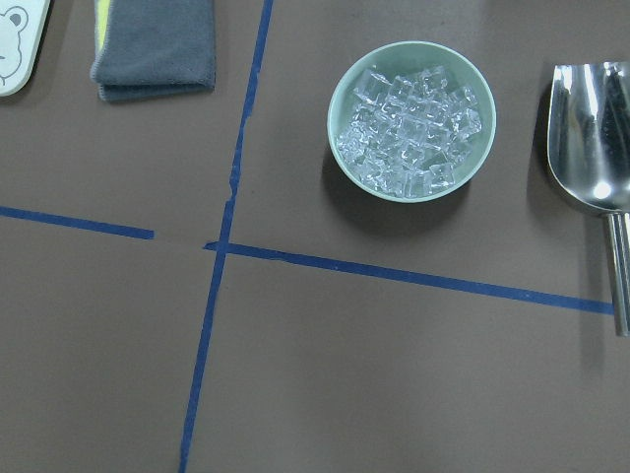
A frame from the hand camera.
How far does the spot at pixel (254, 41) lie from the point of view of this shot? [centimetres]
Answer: 45.8 cm
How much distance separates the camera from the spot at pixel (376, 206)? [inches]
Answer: 16.7 in
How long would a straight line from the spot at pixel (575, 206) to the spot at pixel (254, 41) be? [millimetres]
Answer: 334 mm
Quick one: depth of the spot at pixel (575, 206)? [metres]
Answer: 0.370 m
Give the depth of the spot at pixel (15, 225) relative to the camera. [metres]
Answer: 0.475 m
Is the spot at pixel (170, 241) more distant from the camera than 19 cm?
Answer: yep
